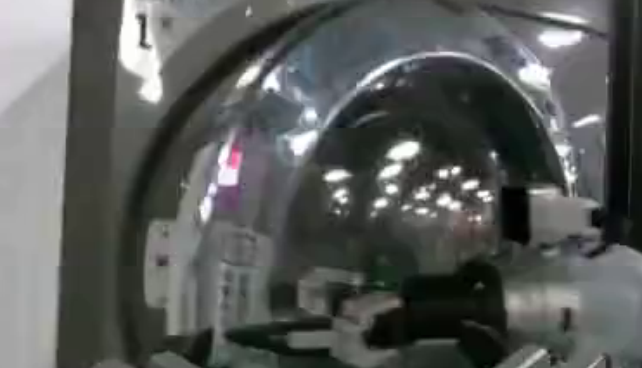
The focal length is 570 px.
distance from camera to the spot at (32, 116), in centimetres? 113.9 centimetres
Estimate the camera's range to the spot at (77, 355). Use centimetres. 52.7 centimetres
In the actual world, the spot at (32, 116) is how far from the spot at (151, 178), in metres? 0.735 metres
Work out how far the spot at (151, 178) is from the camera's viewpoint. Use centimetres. 54.7 centimetres
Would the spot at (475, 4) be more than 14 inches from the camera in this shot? yes
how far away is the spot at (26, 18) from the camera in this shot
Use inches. 44.8 inches
